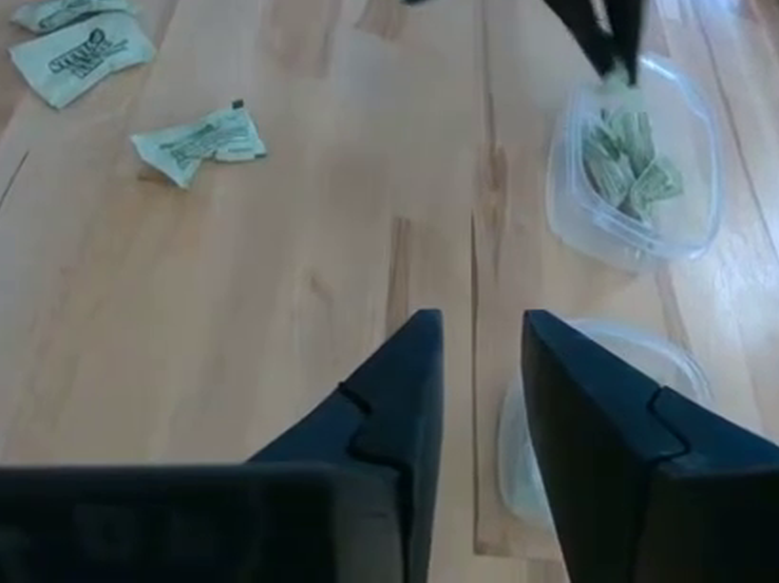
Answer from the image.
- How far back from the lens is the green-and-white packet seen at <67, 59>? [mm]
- 286 mm
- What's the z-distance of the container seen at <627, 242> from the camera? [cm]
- 36.7 cm
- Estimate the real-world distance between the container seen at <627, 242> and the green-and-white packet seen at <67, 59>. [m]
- 0.309 m
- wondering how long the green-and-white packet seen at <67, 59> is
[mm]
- 60 mm
